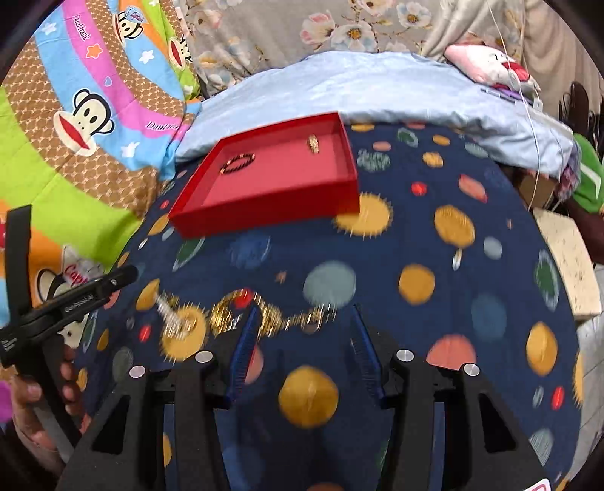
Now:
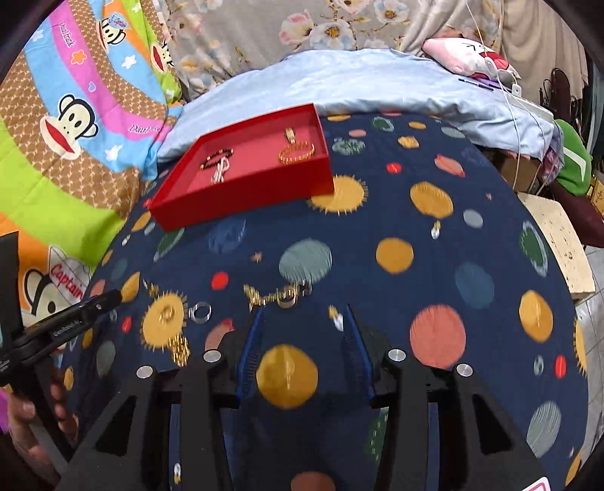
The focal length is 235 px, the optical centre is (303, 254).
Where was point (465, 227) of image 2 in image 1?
[485, 257]
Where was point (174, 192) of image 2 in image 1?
[194, 197]
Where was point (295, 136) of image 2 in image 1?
[318, 145]
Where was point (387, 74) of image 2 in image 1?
[410, 81]
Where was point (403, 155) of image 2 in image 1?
[427, 174]
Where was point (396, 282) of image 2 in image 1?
[416, 313]
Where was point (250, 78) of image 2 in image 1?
[270, 77]
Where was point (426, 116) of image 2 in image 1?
[449, 130]
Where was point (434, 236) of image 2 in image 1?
[455, 266]
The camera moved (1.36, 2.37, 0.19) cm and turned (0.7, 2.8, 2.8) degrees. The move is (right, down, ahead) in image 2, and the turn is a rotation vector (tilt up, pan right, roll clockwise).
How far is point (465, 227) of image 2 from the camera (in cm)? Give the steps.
Same point in image 1: (485, 257)
Lens distortion: too large to triangulate
Estimated depth ~ 19.4 cm
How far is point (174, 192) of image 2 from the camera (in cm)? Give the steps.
Same point in image 1: (194, 197)
Lens distortion: too large to triangulate
Estimated depth ~ 32.2 cm
